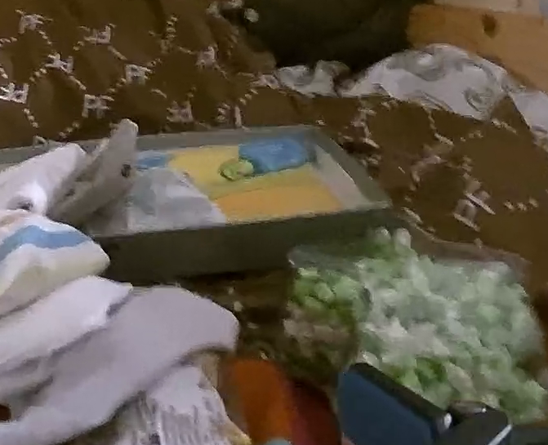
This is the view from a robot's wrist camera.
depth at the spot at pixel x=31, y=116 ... 563 mm
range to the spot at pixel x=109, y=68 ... 625 mm
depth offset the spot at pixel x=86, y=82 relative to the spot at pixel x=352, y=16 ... -192 mm
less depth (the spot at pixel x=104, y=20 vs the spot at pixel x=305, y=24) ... the spot at pixel x=104, y=20
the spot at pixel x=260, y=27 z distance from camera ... 848 mm
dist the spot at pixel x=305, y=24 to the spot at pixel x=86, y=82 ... 344 mm
